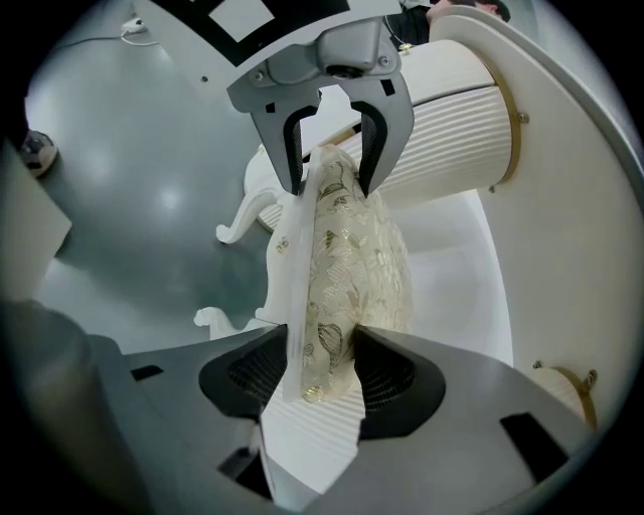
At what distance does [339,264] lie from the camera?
9.6 cm

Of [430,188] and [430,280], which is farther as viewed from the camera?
[430,280]

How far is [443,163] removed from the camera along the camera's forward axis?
20.2 centimetres

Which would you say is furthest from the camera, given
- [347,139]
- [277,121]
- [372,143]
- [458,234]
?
[458,234]

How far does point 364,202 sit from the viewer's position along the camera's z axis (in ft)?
0.401

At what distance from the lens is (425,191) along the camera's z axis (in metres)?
0.277

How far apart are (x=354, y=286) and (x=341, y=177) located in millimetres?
88

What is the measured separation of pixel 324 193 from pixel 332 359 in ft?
0.370

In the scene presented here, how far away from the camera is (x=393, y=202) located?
1.064ft

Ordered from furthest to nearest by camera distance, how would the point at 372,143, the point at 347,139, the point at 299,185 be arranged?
the point at 347,139 → the point at 299,185 → the point at 372,143

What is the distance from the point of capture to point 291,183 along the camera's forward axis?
0.109 meters

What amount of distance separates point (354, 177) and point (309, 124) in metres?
0.228

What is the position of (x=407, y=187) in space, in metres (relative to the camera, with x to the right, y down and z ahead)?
(0.168, -0.135, 0.266)

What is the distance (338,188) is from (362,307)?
94 millimetres

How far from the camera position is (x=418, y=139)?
187 millimetres

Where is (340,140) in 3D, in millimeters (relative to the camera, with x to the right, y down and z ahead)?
(32, -210, 237)

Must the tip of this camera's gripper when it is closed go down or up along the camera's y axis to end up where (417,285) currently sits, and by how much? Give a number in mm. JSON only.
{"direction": "down", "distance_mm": 61}

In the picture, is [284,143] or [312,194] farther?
[312,194]

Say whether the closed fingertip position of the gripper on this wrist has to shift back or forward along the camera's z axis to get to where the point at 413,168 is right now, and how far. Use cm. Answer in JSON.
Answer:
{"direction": "forward", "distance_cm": 11.8}

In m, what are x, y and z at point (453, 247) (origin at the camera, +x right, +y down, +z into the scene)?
(0.481, -0.027, 0.459)

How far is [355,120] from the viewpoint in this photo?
20.1 centimetres

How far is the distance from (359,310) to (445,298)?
0.543 meters

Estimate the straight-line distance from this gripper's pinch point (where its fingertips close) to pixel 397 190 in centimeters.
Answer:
29.9

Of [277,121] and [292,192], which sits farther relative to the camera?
[292,192]

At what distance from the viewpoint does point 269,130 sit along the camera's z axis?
0.233 ft

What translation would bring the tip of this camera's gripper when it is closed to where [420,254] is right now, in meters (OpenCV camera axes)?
(0.388, -0.054, 0.431)

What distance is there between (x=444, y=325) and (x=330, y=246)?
1.896ft
